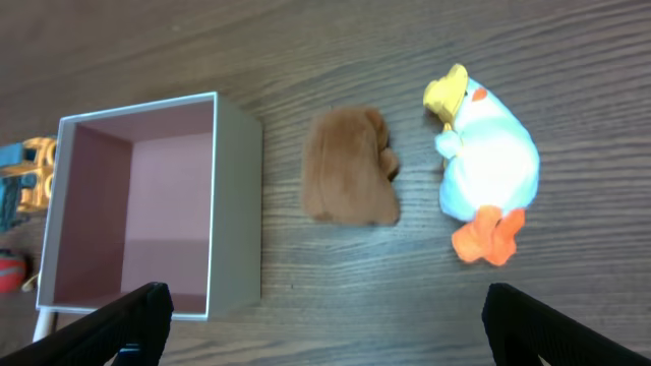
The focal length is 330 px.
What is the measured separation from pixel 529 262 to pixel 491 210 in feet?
0.272

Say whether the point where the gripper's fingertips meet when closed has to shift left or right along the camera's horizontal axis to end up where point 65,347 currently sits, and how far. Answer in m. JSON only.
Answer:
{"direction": "left", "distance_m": 0.047}

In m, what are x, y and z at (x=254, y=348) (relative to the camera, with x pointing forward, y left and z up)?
(0.335, 0.069, -0.170)

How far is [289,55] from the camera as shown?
1.255ft

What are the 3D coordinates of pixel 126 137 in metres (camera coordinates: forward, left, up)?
(0.399, 0.239, 0.053)

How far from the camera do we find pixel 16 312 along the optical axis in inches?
17.17

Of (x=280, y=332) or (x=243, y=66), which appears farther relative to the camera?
(x=243, y=66)

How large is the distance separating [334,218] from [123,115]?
0.241 meters

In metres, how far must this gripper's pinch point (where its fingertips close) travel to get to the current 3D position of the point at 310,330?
0.253

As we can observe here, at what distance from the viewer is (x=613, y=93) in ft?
0.921

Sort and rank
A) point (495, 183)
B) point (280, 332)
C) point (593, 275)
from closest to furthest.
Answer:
point (495, 183), point (593, 275), point (280, 332)

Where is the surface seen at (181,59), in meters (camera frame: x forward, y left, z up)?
(0.429, 0.184, 0.160)

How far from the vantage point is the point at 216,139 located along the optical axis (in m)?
0.280

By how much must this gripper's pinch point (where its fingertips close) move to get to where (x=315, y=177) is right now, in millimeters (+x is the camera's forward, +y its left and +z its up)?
(163, 5, 38)

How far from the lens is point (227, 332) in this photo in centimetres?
34.6

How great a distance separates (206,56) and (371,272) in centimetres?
33.0

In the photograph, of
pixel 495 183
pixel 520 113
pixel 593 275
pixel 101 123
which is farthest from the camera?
pixel 101 123

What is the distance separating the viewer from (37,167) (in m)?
0.405

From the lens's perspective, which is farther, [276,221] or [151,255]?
[151,255]

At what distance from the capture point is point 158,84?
43.3cm

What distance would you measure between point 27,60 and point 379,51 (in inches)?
22.09

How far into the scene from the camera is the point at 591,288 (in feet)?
0.861

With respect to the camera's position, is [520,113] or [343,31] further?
[343,31]

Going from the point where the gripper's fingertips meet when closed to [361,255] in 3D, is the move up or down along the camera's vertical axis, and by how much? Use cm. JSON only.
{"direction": "down", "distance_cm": 3.7}

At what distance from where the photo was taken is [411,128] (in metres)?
0.327

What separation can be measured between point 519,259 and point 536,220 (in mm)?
37

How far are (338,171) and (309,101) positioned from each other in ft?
0.463
